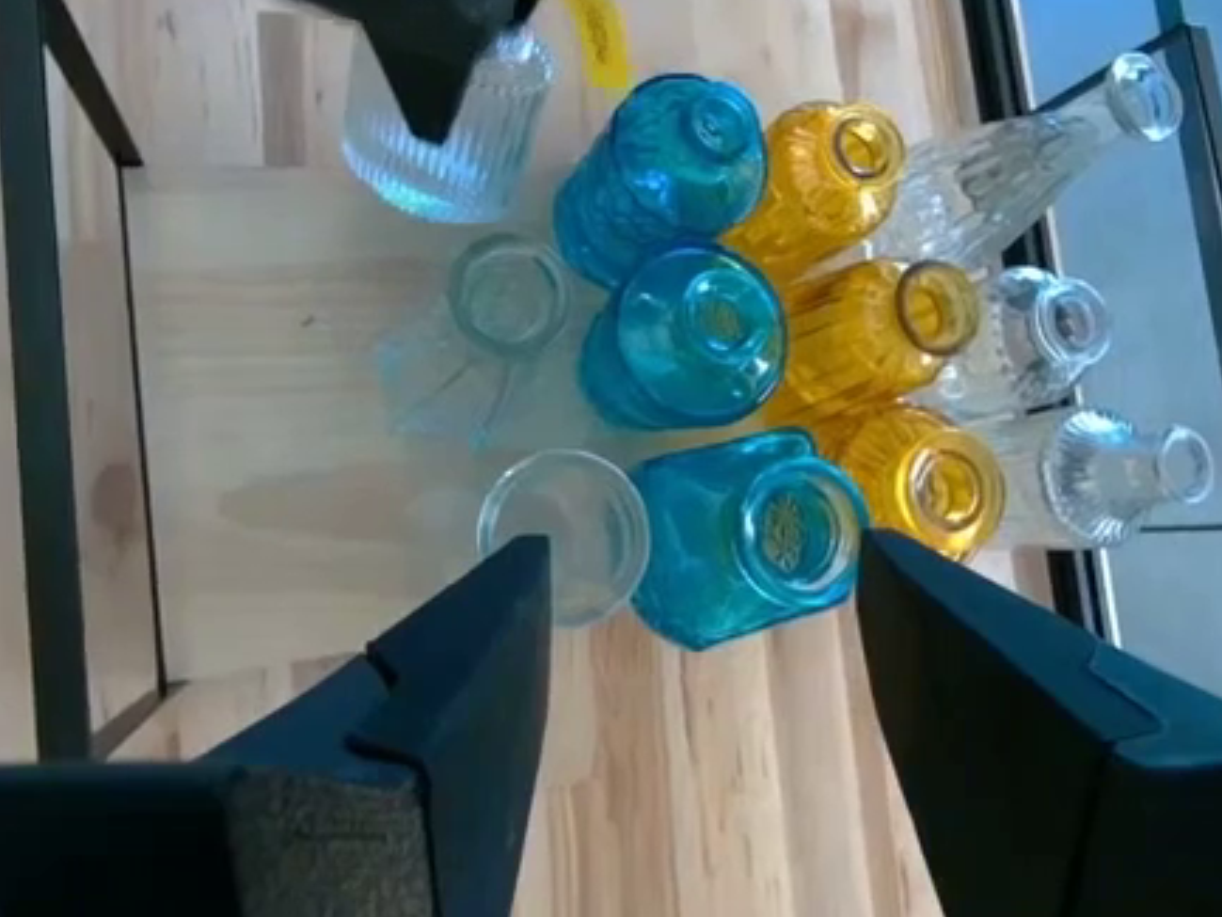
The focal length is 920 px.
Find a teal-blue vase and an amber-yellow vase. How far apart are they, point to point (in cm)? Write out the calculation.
Teal-blue vase: at (757, 512), depth ≈ 27.9 cm
Amber-yellow vase: at (881, 317), depth ≈ 33.5 cm
Offset in the image plane ≈ 8.4 cm
Depth offset = 33.5 - 27.9 = 5.6 cm
Straight-line distance = √(offset in the image plane² + depth offset²) = √(8.4² + 5.6²) = 10.1 cm
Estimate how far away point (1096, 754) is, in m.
0.06
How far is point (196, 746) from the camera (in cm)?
37.2
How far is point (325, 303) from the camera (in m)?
0.37
